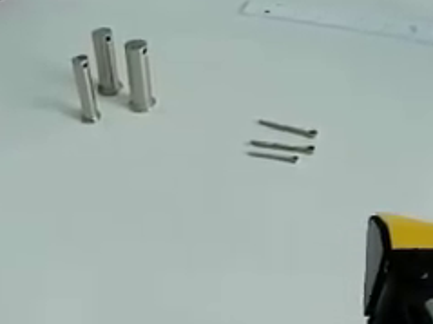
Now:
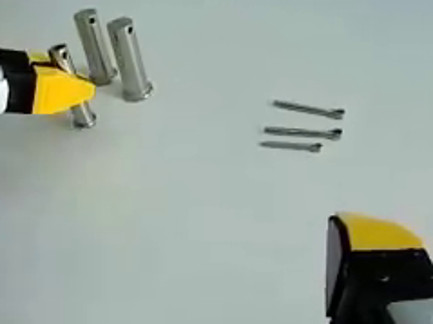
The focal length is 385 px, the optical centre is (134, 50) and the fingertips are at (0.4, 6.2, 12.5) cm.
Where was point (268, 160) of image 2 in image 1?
[253, 167]
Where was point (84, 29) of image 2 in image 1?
[99, 45]
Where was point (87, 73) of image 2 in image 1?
[97, 83]
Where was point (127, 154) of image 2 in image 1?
[135, 156]
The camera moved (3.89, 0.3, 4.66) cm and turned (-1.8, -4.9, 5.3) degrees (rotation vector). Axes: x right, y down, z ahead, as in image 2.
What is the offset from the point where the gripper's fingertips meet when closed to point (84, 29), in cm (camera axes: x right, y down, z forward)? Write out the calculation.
In image 1: (99, 45)
Lens distortion: small
Without the rotation = (99, 45) rotated by (1.8, 4.9, -5.3) degrees = (131, 35)
Disparity in x = 131 − 84 = 47 px
Pixels from centre = 131 − 134 = -3 px
Depth = (focal length × move right − pixels from centre × move ahead) ÷ disparity = (385 × 3.89 − (-3) × 4.66) ÷ 47 = (1497.65 − (-13.98)) ÷ 47 = 1511.63 ÷ 47 = 32.2 cm
Right of the camera = (x − centre x) × depth ÷ focal length = (84 − 134) × 32.2 ÷ 385 = -4.2 cm
Down from the camera = (y − centre y) × depth ÷ focal length = (29 − 50) × 32.2 ÷ 385 = -1.8 cm
From the fingertips = (right, down, depth) − fingertips = (-4.2, -1.8, 32.2) − (0.4, 6.2, 12.5) = (-4.6, -8.0, 19.7) cm
Between the fingers? no
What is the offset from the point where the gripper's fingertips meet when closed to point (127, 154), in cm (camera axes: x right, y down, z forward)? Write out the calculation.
In image 1: (135, 156)
Lens distortion: small
Without the rotation = (135, 156) rotated by (1.8, 4.9, -5.3) degrees = (177, 142)
Disparity in x = 177 − 127 = 50 px
Pixels from centre = 177 − 134 = 43 px
Depth = (focal length × move right − pixels from centre × move ahead) ÷ disparity = (385 × 3.89 − 43 × 4.66) ÷ 50 = (1497.65 − 200.38) ÷ 50 = 1297.27 ÷ 50 = 25.9 cm
Right of the camera ≈ -0.4 cm
Down from the camera ≈ 7.2 cm
From the fingertips = (right, down, depth) − fingertips = (-0.4, 7.2, 25.9) − (0.4, 6.2, 12.5) = (-0.8, 1.0, 13.4) cm
Between the fingers? no
